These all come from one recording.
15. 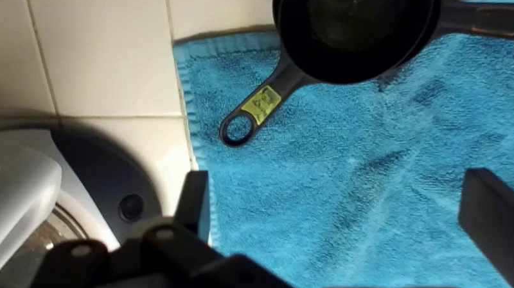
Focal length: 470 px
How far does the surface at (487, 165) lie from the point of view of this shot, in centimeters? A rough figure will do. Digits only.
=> 36
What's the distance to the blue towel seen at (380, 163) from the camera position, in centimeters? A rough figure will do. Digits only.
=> 37
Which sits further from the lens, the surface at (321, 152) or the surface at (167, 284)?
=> surface at (321, 152)
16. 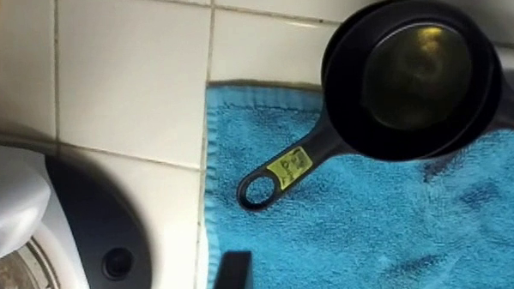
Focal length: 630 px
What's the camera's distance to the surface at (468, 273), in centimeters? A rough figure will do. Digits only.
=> 41
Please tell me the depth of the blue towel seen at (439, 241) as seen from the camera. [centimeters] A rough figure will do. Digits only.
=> 41
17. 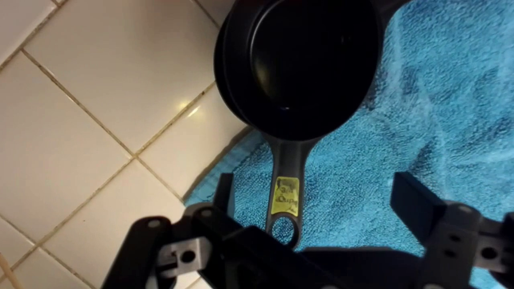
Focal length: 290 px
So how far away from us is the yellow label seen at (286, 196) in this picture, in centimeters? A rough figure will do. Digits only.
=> 19
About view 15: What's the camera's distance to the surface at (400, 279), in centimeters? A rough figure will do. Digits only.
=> 43
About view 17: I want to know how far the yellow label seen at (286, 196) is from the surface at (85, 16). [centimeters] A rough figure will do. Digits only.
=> 18
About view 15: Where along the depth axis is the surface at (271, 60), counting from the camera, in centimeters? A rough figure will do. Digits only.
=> 35
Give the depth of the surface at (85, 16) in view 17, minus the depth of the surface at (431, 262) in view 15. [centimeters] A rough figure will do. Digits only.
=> -21
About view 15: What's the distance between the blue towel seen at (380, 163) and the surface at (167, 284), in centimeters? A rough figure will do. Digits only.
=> 28
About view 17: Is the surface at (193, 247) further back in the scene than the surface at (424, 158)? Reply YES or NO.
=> NO.
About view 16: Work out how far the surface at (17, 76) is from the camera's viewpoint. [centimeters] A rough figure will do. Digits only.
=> 48
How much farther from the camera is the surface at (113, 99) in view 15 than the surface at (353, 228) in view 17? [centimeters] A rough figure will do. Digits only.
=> 14
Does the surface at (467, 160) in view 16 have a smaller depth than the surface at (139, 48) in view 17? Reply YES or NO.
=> NO.
